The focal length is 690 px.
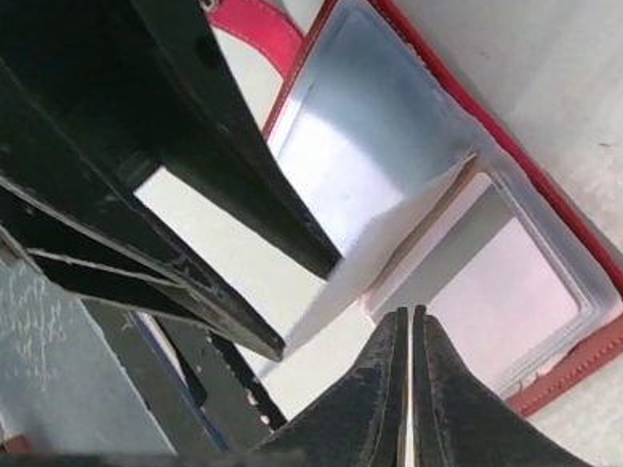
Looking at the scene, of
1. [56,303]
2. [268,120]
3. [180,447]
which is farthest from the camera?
[56,303]

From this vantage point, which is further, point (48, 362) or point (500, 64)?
point (48, 362)

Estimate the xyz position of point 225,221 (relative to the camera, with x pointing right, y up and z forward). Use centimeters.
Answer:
(-4.2, 0.6, 35.7)

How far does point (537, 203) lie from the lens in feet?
0.69

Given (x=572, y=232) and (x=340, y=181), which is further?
(x=340, y=181)

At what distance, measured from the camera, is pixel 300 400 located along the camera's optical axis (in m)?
0.35

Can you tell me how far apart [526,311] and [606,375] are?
3.3 centimetres

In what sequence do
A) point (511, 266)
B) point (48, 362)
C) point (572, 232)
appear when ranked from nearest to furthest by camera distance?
point (572, 232), point (511, 266), point (48, 362)

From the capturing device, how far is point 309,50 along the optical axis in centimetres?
26.5

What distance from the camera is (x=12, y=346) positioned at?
702 mm

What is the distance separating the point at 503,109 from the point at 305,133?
8.7cm

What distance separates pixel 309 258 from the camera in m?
0.22

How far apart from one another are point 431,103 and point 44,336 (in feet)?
1.60

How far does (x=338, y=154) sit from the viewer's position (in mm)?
264

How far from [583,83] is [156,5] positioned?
0.385 feet

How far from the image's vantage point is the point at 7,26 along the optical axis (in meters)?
0.18

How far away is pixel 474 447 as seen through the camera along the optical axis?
76 millimetres

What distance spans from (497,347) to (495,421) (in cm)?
16.0

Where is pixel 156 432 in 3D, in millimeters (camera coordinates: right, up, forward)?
(-105, -138, 494)

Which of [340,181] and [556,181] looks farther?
[340,181]

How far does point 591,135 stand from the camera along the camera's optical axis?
191 millimetres

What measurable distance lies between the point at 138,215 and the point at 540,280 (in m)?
0.12

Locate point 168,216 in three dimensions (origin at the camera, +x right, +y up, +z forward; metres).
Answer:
(-0.076, 0.009, 0.395)
